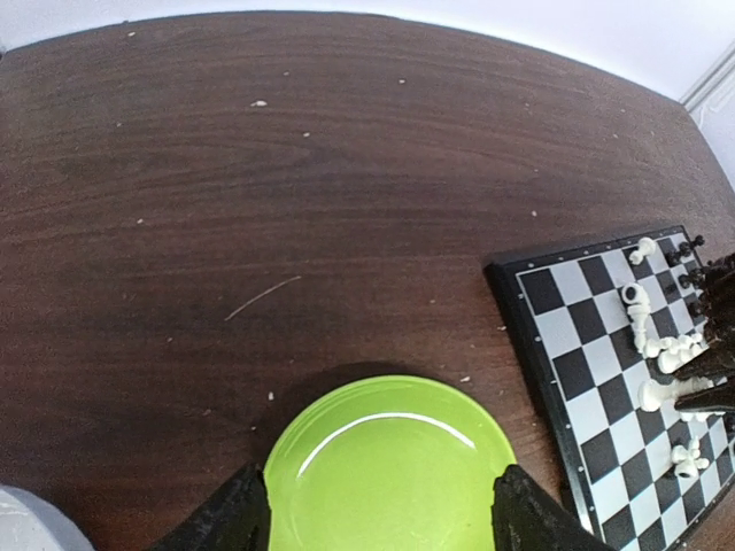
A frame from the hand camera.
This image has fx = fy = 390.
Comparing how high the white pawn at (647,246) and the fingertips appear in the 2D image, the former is higher.
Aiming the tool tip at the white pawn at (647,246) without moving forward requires 23.9 centimetres right and 0.0 centimetres up.
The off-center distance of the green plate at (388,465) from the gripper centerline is 0.4 centimetres right.
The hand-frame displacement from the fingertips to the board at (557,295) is 12.7 centimetres right, 2.7 centimetres down and 17.3 centimetres forward.
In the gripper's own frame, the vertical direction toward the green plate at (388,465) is down.
